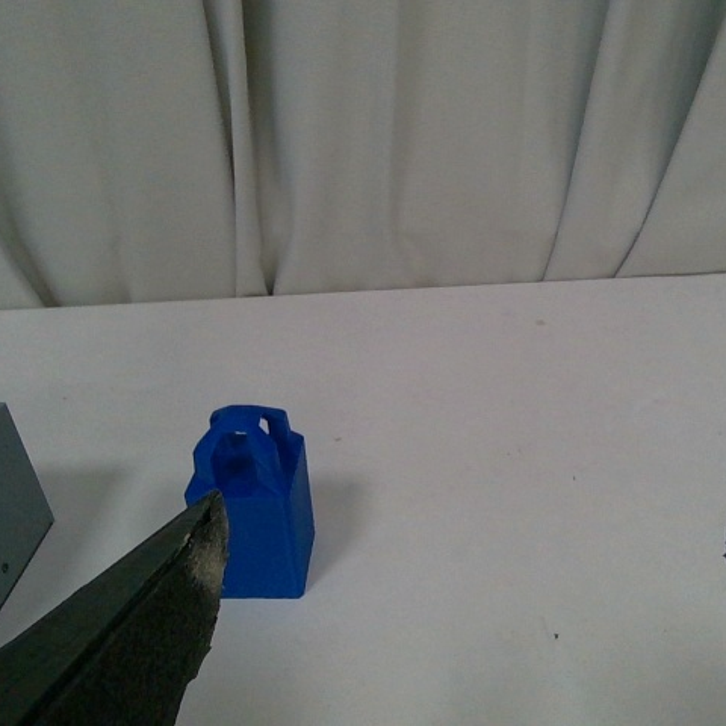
Determine the left-right offset of the blue block near 257,515 from the fingertips.

8.0 cm left.

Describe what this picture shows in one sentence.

A blue box-shaped object with openings near its top stands on a pale surface in front of a light grey curtain, with dark gripper parts reaching in from the left.

how much further forward from the jaw tips to the blue block near 257,515

~12.6 cm.

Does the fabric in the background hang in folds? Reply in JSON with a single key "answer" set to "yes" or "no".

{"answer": "yes"}

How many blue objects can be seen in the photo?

There is one blue object.

